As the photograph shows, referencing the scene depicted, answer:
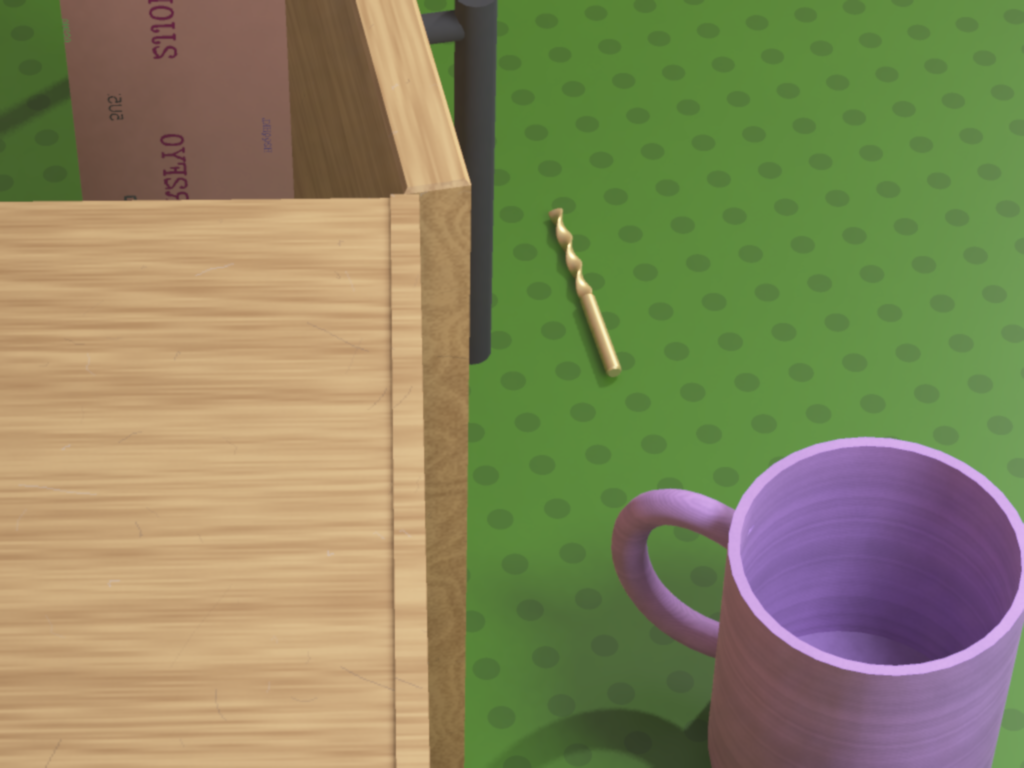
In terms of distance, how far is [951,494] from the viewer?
863 millimetres

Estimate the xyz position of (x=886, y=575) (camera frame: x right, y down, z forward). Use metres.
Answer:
(0.104, 0.053, 0.899)

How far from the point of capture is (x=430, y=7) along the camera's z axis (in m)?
1.101

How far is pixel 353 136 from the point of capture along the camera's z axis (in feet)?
2.388

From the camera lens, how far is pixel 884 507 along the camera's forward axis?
2.880 ft

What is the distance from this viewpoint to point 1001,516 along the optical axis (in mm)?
848

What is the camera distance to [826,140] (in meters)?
1.060

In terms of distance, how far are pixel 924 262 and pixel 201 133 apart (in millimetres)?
236

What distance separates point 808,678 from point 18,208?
0.266 meters

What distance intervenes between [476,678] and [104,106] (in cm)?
20.1

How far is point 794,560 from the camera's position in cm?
88.9

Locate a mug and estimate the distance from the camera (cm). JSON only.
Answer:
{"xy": [853, 592], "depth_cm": 90.6}

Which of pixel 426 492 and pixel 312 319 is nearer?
pixel 312 319

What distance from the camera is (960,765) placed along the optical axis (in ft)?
2.796

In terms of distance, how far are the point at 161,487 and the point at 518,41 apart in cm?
50.9

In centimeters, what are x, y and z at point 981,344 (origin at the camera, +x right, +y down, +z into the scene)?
(14.6, -1.2, 100.1)

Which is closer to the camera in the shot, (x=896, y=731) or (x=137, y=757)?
(x=137, y=757)

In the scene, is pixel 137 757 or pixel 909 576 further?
pixel 909 576
